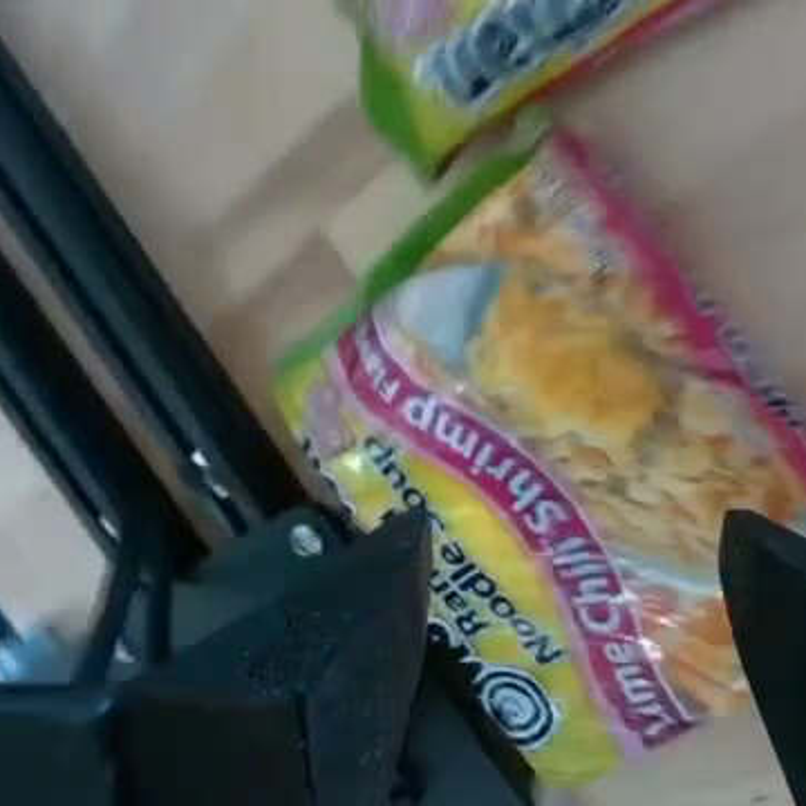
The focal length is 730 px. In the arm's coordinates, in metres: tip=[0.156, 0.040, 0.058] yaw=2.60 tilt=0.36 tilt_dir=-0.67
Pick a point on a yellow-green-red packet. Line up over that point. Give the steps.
Yellow-green-red packet: at (612, 448)
Spot straight below the gripper: (621, 461)
Gap right in the image ≈ -0.002 m
Gap up in the image ≈ 0.002 m
Image right, in the arm's axes = (cos(yaw), sin(yaw)) = (cos(2.60), sin(2.60)) = (-0.857, 0.516)
Image up, in the arm's axes = (-sin(yaw), cos(yaw)) = (-0.516, -0.857)
Move = gap right × image right + gap up × image up = -0.002 × (-0.857, 0.516) + 0.002 × (-0.516, -0.857) = (0.001, -0.003) m
Target = tip + move = (0.156, 0.040) + (0.001, -0.003) = (0.157, 0.037) m
Length of the move = √(0.001² + (-0.003)²) = 0.003 m
Lined up to begin with (within 0.02 m)? 0.003 < 0.02, so yes
